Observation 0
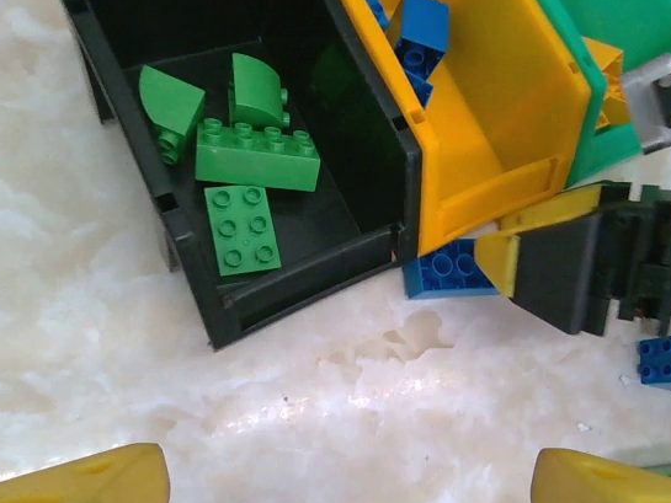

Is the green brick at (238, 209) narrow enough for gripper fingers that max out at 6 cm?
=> Yes.
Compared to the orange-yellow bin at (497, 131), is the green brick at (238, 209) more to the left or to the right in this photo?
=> Left.
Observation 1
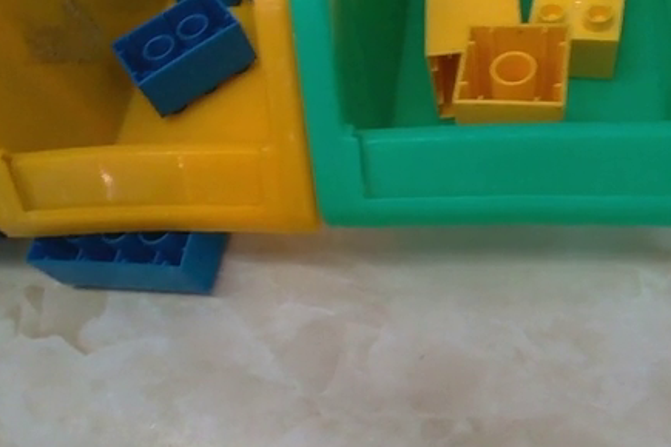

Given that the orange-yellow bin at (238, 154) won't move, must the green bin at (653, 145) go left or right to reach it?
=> Left.
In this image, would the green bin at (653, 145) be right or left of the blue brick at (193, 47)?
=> Right.
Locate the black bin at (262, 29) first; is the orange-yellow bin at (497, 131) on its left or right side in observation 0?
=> Right.
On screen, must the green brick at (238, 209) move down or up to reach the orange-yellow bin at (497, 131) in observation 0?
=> Up.
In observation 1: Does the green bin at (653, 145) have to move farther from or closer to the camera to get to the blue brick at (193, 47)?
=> Farther.
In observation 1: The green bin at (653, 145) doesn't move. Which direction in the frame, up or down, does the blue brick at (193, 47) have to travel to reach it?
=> Down.
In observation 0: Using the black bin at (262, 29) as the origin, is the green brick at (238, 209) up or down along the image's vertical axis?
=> Down.
